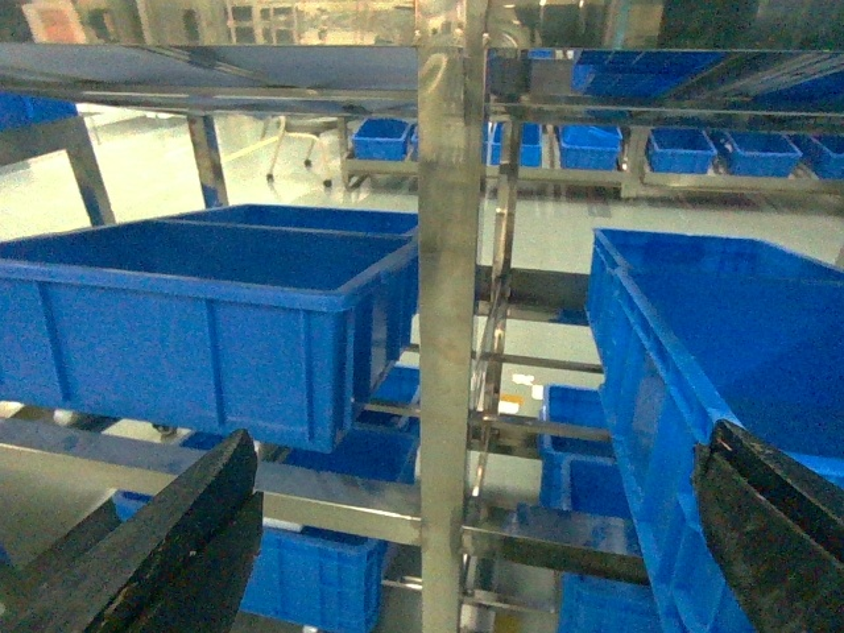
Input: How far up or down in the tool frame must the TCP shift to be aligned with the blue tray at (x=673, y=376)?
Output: down 0.158 meters
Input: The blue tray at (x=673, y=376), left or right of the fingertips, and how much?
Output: right 0.168 meters
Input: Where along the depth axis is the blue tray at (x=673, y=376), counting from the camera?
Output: 0.389 meters
